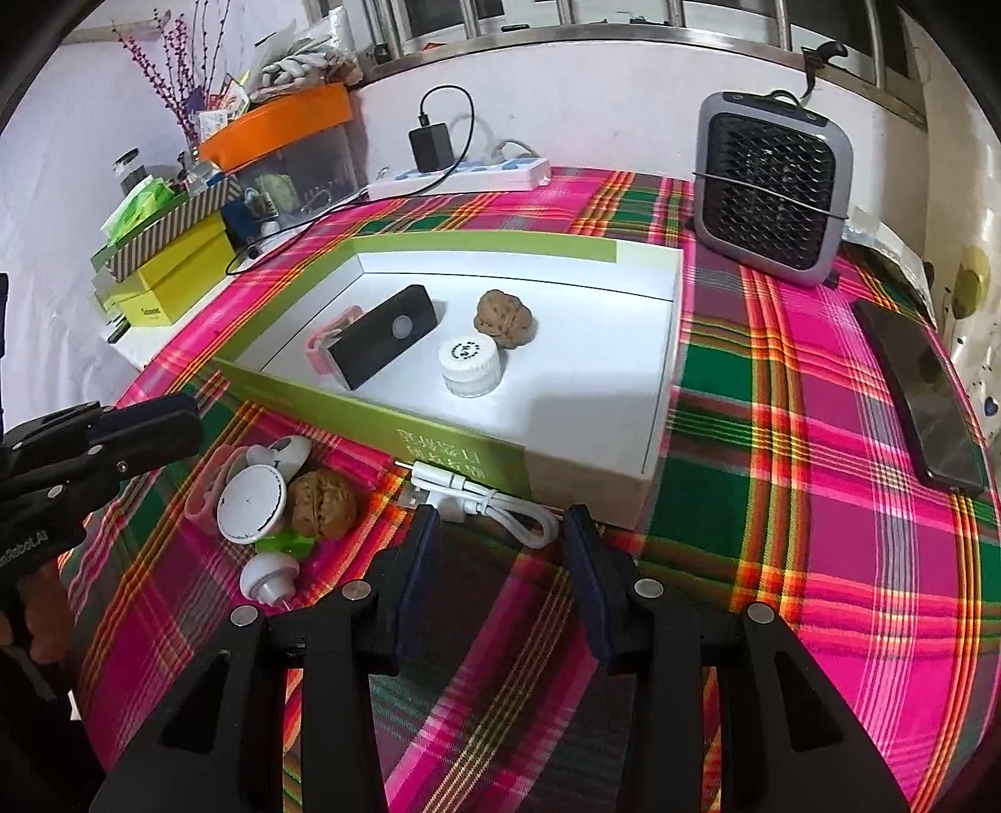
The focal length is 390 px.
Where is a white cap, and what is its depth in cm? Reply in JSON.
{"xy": [470, 366], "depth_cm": 16.5}
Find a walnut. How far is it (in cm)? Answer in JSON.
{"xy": [323, 504], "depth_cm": 12.8}
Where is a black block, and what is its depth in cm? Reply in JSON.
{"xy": [382, 334], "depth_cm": 19.3}
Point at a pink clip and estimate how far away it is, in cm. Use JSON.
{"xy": [204, 494], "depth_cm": 14.6}
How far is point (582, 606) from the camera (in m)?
0.09
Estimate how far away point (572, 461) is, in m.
0.11
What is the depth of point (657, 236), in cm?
26.8
